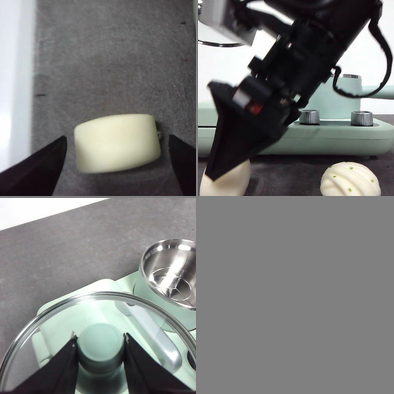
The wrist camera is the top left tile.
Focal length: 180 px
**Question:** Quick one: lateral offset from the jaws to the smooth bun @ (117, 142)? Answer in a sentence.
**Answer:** I'd say 0.1 cm left.

